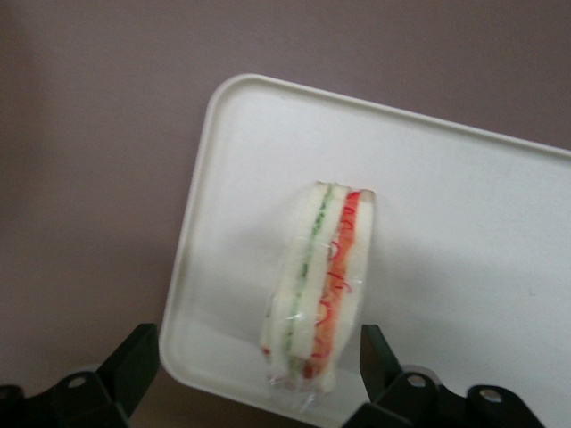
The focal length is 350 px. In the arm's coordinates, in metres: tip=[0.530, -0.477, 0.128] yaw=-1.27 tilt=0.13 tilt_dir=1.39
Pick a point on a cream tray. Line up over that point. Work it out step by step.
Cream tray: pixel (464, 232)
Spot straight below the gripper: (276, 298)
Gap right in the image ≈ 0.135 m
Gap up in the image ≈ 0.029 m
Image right, in the arm's axes = (cos(yaw), sin(yaw)) = (cos(-1.27), sin(-1.27)) = (0.296, -0.955)
Image up, in the arm's axes = (-sin(yaw), cos(yaw)) = (0.955, 0.296)
Move = gap right · image right + gap up · image up = 0.135 · (0.296, -0.955) + 0.029 · (0.955, 0.296) = (0.068, -0.120) m
Goal = tip + move = (0.530, -0.477) + (0.068, -0.120) = (0.598, -0.597) m
Length of the move = √(0.068² + (-0.120)²) = 0.138 m
Lined up before moving (within 0.02 m)? 0.138 ≥ 0.02, so no
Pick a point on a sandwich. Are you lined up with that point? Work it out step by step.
Sandwich: pixel (319, 285)
Spot straight below the gripper: (276, 298)
Gap right in the image ≈ 0.025 m
Gap up in the image ≈ 0.007 m
Image right, in the arm's axes = (cos(yaw), sin(yaw)) = (cos(-1.27), sin(-1.27)) = (0.296, -0.955)
Image up, in the arm's axes = (-sin(yaw), cos(yaw)) = (0.955, 0.296)
Move = gap right · image right + gap up · image up = 0.025 · (0.296, -0.955) + 0.007 · (0.955, 0.296) = (0.014, -0.022) m
Goal = tip + move = (0.530, -0.477) + (0.014, -0.022) = (0.544, -0.499) m
Length of the move = √(0.014² + (-0.022)²) = 0.026 m
Lined up (within 0.02 m)? 0.026 ≥ 0.02, so no
